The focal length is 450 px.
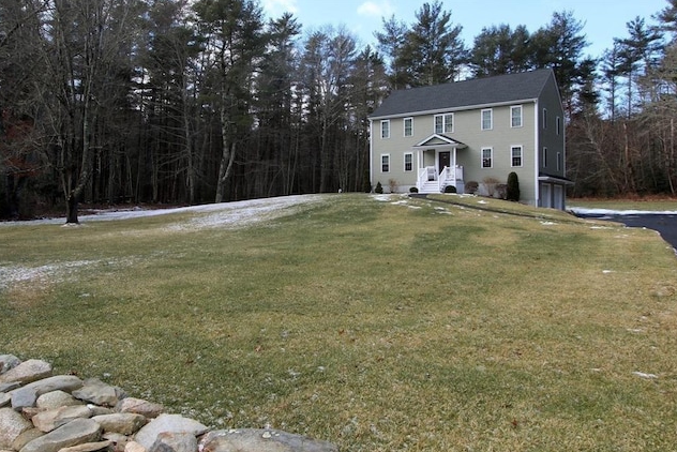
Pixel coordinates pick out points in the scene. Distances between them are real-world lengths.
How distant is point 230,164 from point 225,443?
89.0 ft

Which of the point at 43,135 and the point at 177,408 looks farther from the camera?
the point at 43,135

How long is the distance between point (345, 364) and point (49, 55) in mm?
17094

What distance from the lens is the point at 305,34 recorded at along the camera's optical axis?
116 feet

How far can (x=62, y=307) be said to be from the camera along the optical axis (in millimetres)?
5361

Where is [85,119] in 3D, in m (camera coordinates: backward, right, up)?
(-15.85, -8.82, 3.71)

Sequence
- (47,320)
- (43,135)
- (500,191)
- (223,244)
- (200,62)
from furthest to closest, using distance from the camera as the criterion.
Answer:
(200,62)
(500,191)
(43,135)
(223,244)
(47,320)

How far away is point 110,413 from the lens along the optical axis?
2792 millimetres

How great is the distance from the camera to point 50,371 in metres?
3.47

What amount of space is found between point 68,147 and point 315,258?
480 inches

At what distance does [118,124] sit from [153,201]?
6.49 m

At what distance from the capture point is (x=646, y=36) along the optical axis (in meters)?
36.1

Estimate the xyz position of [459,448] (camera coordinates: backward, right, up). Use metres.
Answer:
(-2.50, 0.66, -1.22)

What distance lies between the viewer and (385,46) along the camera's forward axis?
4003cm

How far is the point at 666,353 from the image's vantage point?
3.91 m

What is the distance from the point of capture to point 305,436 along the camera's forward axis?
8.64 ft

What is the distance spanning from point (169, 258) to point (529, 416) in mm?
7394

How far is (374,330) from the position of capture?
4625 mm

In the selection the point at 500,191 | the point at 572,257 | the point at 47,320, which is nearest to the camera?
the point at 47,320

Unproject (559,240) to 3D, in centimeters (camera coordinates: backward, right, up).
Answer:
(-1052, 513, -34)

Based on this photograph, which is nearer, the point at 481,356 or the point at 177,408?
the point at 177,408

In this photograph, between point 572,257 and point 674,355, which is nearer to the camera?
point 674,355

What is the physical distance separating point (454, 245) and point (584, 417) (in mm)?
7152
